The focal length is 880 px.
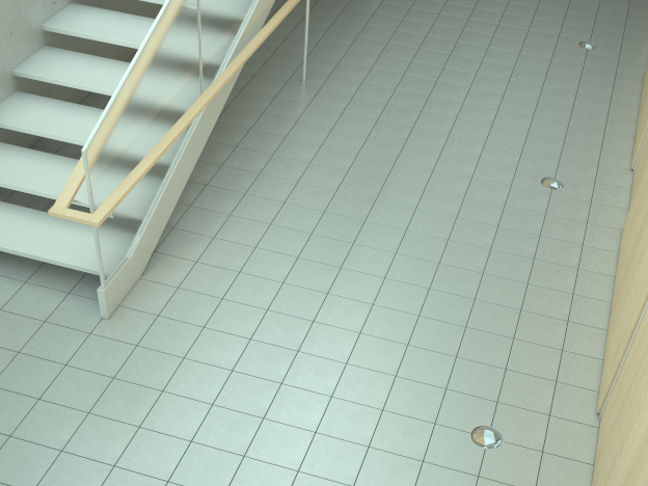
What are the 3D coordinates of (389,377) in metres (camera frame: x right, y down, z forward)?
(0.41, 0.83, 5.48)

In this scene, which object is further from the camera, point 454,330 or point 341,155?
point 341,155

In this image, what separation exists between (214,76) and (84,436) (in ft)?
10.0

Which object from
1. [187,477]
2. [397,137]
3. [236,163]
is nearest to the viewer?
[187,477]

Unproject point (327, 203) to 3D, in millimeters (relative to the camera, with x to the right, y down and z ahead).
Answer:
(26, -287, 7096)

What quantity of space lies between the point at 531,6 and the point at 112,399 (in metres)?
7.40

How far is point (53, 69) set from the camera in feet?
23.5

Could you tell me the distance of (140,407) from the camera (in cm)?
512

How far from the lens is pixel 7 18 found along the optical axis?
6.97 meters

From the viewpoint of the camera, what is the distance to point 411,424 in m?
5.15

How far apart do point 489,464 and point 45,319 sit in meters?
2.97

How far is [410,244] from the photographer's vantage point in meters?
6.70

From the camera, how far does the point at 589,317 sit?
6.12 meters

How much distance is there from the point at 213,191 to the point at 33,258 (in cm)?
162

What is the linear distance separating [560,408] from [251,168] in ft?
10.9

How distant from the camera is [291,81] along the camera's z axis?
8.78 m

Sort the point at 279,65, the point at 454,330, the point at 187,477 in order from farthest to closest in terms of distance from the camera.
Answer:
the point at 279,65 → the point at 454,330 → the point at 187,477

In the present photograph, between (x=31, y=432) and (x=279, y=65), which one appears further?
(x=279, y=65)

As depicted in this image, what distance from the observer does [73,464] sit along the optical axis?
472 centimetres

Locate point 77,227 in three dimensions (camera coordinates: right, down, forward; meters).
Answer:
(-1.71, -0.09, 6.29)

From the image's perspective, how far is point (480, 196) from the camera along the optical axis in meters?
7.32

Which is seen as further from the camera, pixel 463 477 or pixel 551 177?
pixel 551 177

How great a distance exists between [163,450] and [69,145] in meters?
3.51
